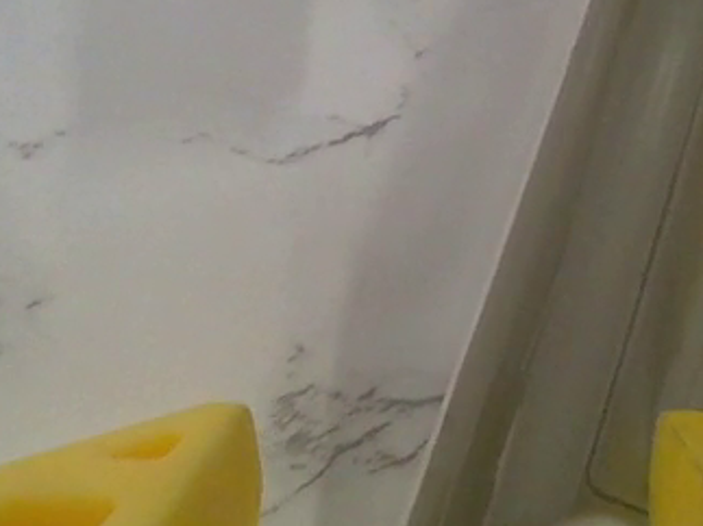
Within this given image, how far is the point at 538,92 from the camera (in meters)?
0.12

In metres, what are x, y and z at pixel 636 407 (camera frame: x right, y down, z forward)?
(0.032, 0.016, 0.095)

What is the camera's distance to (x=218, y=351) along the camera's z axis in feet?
0.36

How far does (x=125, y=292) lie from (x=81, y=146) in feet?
0.06

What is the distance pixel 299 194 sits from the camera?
4.47 inches

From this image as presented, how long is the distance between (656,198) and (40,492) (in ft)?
0.24

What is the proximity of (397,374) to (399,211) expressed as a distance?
0.071 feet

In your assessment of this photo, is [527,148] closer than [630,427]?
No

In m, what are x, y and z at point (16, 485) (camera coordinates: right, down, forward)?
(-0.028, 0.019, 0.077)

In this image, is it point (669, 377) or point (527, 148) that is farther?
point (527, 148)

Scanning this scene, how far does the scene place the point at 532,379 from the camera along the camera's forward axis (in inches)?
3.79

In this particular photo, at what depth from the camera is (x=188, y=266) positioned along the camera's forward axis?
11.0 cm

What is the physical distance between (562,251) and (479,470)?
0.088ft

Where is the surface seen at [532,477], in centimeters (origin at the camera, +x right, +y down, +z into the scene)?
(2.0, 2.3, 9.4)

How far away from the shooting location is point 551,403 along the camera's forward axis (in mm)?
95

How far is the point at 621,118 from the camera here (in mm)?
103

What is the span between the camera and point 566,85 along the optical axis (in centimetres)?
10.6

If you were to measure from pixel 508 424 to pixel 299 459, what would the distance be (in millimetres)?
28

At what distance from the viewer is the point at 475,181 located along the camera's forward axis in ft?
0.39

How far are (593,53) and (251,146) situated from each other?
1.81 inches
